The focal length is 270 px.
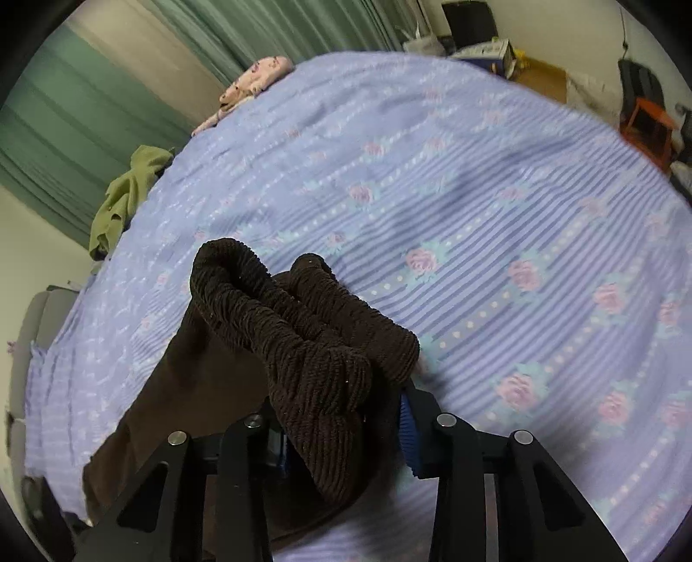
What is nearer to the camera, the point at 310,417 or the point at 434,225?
the point at 310,417

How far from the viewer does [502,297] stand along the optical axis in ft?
0.443

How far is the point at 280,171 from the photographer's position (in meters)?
0.284

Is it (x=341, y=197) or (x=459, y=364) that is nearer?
(x=459, y=364)

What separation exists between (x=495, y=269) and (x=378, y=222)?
0.296 ft

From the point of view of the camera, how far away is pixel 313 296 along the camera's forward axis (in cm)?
12.9

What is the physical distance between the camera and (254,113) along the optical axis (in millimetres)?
518

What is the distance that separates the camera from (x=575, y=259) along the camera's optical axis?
0.122 metres

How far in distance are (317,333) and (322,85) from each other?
543 mm

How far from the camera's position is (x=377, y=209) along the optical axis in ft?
0.648

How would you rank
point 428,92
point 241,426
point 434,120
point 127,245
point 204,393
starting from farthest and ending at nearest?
point 127,245, point 428,92, point 434,120, point 204,393, point 241,426

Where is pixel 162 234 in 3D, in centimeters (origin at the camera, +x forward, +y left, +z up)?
(37.7, 32.9, 11.0)

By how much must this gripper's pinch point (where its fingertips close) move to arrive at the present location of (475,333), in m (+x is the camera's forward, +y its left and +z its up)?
(0.004, -0.068, 0.017)

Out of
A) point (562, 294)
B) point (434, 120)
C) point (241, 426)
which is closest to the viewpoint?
point (241, 426)

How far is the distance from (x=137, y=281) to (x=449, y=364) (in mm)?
475

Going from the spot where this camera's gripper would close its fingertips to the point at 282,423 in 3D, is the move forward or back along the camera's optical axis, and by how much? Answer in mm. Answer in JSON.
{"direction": "back", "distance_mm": 50}

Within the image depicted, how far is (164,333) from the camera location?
0.835ft

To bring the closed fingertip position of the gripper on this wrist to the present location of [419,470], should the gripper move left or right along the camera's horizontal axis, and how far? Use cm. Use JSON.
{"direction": "right", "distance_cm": 1.9}

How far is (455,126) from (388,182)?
10.6 cm

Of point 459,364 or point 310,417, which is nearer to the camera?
point 310,417

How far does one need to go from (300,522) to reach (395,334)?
107 millimetres

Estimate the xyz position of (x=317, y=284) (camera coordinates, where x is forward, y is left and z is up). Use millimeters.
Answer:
(131, 15, 7)

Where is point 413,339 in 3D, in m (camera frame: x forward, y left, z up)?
(0.108, -0.027, -0.017)

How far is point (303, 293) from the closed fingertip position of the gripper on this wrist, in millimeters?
45

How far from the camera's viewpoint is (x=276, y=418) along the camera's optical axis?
0.082 m

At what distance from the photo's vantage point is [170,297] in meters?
0.275

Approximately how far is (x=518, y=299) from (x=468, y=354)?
0.145 ft
